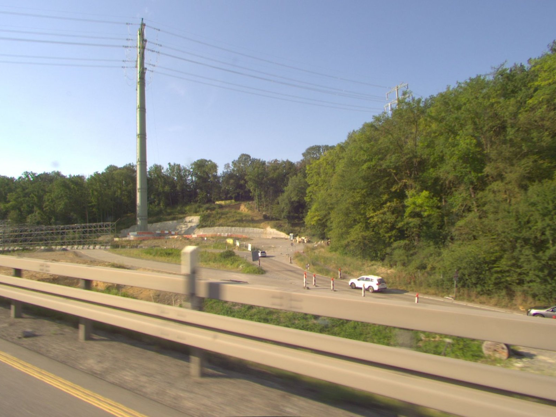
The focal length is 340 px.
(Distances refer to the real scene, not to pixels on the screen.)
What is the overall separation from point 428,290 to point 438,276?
2391mm

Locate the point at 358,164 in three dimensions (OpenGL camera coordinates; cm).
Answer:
(1253, 651, -5365)

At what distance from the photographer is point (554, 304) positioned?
3054 cm

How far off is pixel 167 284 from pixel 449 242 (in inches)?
1464

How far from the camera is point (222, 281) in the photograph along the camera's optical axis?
4202 cm

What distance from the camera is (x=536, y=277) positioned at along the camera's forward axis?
30833 millimetres

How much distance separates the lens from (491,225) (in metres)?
33.7

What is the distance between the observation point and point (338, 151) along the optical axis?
74971 mm

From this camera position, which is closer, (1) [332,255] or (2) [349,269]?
(2) [349,269]

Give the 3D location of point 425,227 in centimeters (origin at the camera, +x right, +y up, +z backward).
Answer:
(2025, -252, -4764)

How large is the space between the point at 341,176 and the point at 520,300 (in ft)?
97.3

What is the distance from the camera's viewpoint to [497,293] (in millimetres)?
33956

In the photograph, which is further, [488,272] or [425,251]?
[425,251]

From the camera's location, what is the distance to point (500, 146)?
42.3 metres

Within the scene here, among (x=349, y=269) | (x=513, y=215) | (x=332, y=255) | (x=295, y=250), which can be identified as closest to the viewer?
(x=513, y=215)

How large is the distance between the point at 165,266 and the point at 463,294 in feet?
155

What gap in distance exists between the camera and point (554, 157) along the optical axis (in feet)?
144

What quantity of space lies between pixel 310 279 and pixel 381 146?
22279mm

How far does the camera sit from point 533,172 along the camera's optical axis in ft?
124

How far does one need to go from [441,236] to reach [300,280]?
19359mm

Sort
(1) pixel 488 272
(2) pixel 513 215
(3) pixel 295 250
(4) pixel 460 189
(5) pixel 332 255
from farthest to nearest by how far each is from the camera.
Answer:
(3) pixel 295 250 → (5) pixel 332 255 → (4) pixel 460 189 → (1) pixel 488 272 → (2) pixel 513 215

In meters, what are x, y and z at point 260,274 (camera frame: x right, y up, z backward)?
(-2.83, -9.96, -53.58)

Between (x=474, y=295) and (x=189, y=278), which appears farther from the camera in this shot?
(x=189, y=278)
